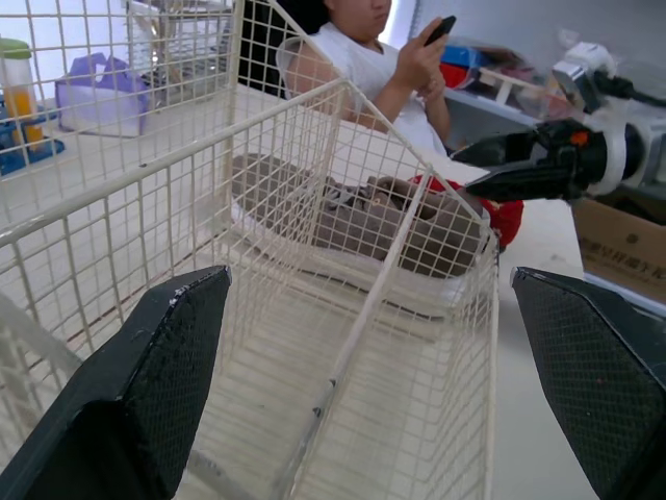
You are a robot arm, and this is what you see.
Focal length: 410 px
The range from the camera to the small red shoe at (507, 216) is 47.0 centimetres.
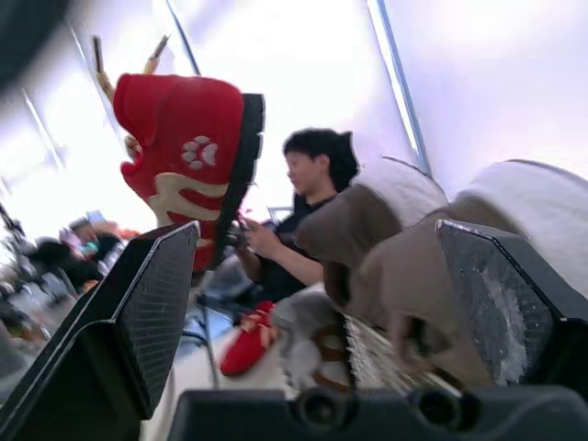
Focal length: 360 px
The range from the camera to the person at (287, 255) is 105.5 centimetres.
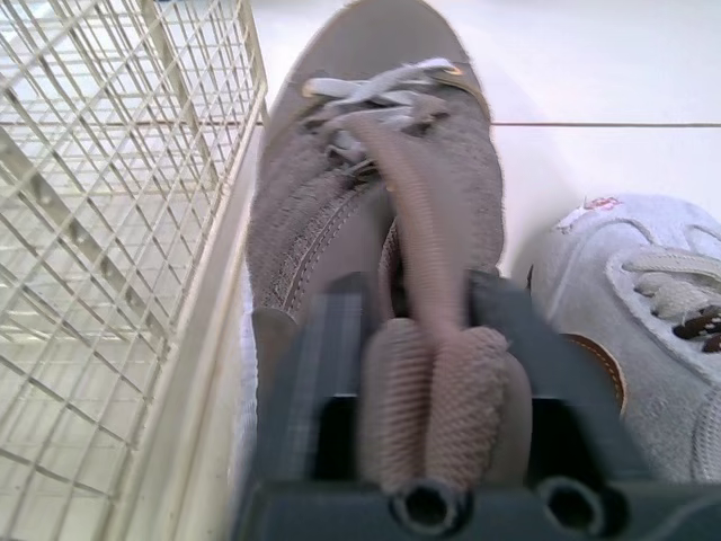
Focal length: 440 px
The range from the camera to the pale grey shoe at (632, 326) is 12.8 centimetres.
